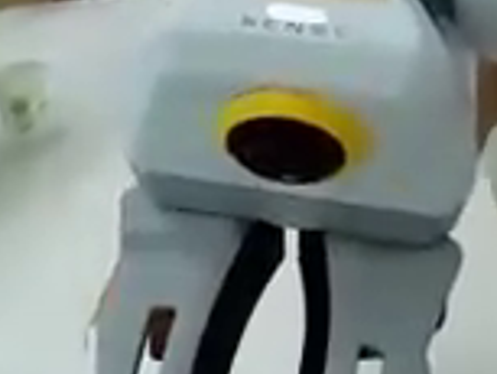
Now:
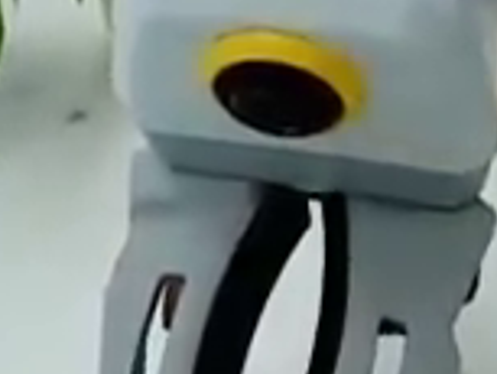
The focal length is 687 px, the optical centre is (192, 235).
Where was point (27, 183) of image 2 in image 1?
out of view
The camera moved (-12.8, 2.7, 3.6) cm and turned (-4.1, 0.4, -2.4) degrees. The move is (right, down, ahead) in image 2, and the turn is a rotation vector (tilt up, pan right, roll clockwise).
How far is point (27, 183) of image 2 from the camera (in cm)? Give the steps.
In image 1: out of view, so can't triangulate
Depth ≈ 48.4 cm
